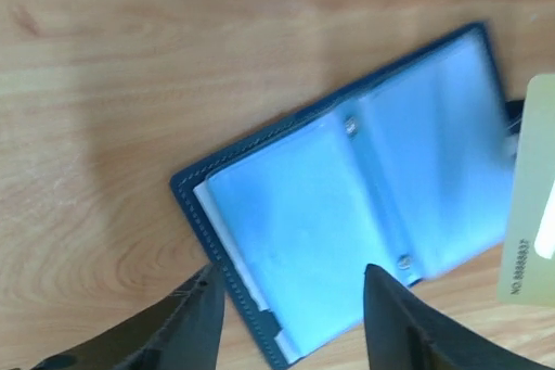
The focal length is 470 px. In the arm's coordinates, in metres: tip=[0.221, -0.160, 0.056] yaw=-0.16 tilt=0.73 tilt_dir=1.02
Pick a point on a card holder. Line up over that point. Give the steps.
Card holder: at (366, 182)
Spot straight below the gripper: (254, 233)
Offset right in the image ~ 0.049 m
Offset up in the image ~ 0.020 m
Image right, in the arm's axes = (cos(yaw), sin(yaw)) = (cos(-0.16), sin(-0.16)) = (0.987, -0.159)
Image up, in the arm's axes = (-sin(yaw), cos(yaw)) = (0.159, 0.987)
Move = offset right * image right + offset up * image up = 0.049 * (0.987, -0.159) + 0.020 * (0.159, 0.987) = (0.052, 0.012) m
New position = tip + move = (0.221, -0.160) + (0.052, 0.012) = (0.273, -0.148) m
Distance to move = sqrt(0.052**2 + 0.012**2) = 0.053 m
Lined up before moving (within 0.02 m)? 0.053 >= 0.02, so no
